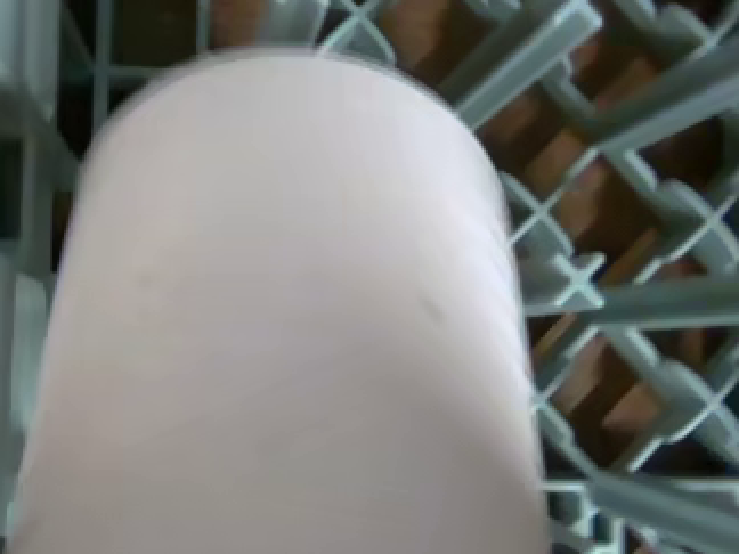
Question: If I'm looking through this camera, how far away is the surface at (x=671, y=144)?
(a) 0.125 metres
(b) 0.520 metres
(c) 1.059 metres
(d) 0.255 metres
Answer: (d) 0.255 metres

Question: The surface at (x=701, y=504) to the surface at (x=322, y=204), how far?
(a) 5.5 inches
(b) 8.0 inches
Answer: (a) 5.5 inches

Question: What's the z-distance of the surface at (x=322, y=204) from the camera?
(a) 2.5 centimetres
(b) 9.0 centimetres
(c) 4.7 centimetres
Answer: (b) 9.0 centimetres

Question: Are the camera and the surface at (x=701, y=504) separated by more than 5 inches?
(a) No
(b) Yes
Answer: (b) Yes

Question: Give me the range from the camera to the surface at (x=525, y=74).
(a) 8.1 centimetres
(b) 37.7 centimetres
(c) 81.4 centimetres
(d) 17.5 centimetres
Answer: (d) 17.5 centimetres

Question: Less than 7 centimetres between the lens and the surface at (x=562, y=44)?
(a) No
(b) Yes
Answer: (a) No

